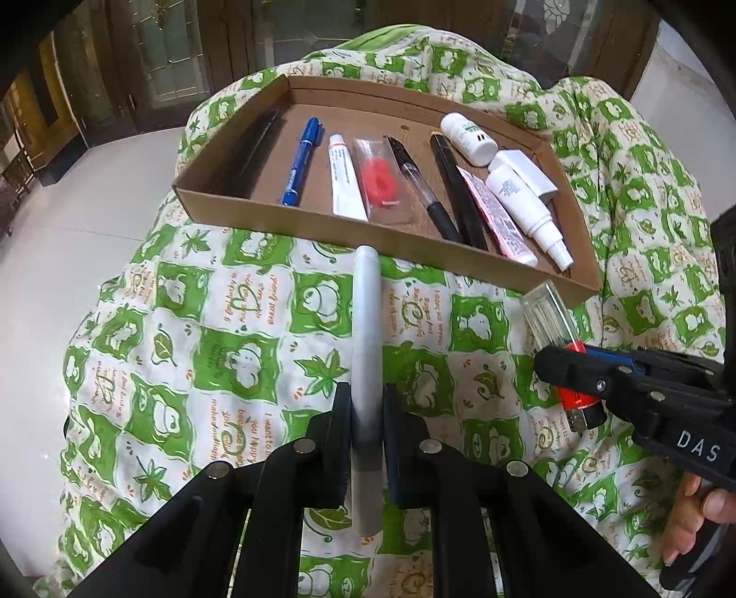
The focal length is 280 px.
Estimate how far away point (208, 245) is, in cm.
16.1
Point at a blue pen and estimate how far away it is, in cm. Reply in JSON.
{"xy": [310, 135], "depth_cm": 20.3}
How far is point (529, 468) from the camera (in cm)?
6.3
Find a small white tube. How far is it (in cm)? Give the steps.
Pixel: (366, 370)
Edges: (351, 391), (382, 390)
Size in pixels = sqrt((382 - 351)^2 + (391 - 390)^2) = 31 px
Actual size ≈ 1.2 cm
Distance from the camera = focal length * actual size / size in pixels = 280 * 1.2 / 31 = 10.8 cm
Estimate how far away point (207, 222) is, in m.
0.167
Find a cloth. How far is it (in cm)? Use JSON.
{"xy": [210, 352], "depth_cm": 13.0}
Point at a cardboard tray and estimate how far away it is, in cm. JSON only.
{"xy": [353, 108], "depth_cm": 24.9}
